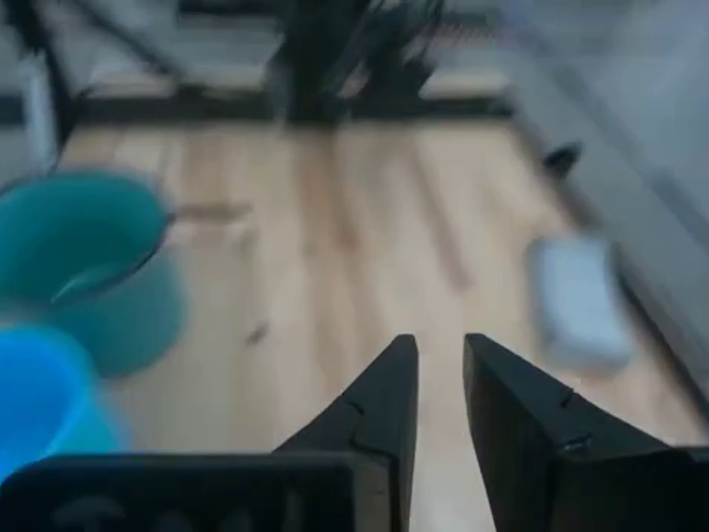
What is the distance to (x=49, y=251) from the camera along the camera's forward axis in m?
0.336

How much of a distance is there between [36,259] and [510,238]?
545mm

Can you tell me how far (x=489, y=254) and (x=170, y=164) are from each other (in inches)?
18.87

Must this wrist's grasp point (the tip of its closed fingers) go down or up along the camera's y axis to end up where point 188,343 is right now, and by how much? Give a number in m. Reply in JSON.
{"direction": "down", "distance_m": 0.037}

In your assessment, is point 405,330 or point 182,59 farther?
point 182,59

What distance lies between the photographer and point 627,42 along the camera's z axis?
10.930 feet

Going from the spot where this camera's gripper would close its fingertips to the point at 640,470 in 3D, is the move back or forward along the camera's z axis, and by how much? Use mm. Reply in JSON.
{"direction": "back", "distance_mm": 68}

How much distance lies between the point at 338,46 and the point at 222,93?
24.0cm

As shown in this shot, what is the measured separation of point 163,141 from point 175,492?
0.807 meters

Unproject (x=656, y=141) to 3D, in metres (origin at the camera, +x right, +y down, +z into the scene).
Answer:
(1.660, -0.687, 2.502)

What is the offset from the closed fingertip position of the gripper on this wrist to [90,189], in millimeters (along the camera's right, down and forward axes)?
(-190, -69, 218)

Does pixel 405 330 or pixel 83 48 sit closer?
pixel 405 330

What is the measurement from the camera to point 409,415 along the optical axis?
0.073 m

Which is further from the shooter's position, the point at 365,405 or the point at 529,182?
the point at 529,182

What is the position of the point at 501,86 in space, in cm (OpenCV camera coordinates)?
(29.6, -36.1, 94.5)

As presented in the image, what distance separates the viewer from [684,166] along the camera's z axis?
235.5 cm

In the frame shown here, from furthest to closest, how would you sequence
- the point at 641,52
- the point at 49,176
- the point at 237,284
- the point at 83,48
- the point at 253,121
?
the point at 641,52
the point at 83,48
the point at 253,121
the point at 237,284
the point at 49,176

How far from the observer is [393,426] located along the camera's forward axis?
6.5 centimetres

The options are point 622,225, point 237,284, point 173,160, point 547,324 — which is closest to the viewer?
point 237,284

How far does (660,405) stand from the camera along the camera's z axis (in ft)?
1.636

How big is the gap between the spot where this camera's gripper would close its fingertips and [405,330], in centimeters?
44.9

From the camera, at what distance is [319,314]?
560 mm

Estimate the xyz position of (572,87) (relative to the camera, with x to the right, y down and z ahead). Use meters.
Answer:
(1.338, -1.093, 2.843)

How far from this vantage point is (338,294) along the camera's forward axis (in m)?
0.580

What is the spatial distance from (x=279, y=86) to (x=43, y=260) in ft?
1.864

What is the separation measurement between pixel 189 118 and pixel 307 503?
2.766 feet

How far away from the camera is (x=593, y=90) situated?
2.830m
